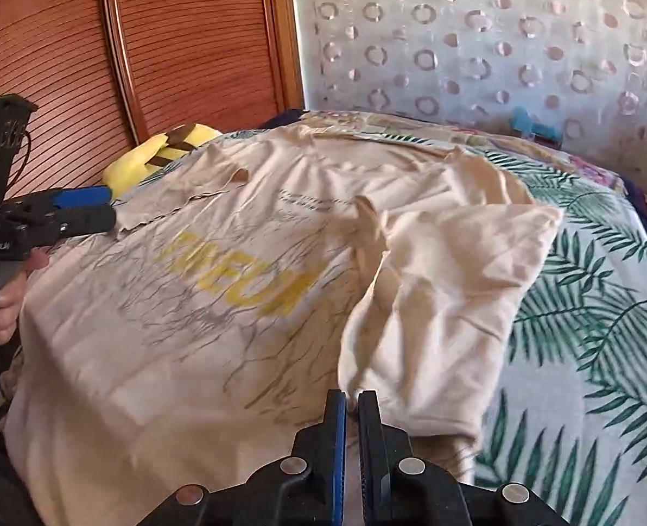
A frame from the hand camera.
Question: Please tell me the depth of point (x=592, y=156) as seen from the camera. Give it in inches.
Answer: 56.4

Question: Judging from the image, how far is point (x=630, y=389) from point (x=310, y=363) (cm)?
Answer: 19.4

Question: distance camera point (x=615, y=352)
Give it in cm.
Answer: 14.7

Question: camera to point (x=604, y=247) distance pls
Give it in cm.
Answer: 22.5

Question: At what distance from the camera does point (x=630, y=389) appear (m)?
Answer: 0.125

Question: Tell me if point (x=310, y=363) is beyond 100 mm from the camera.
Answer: yes

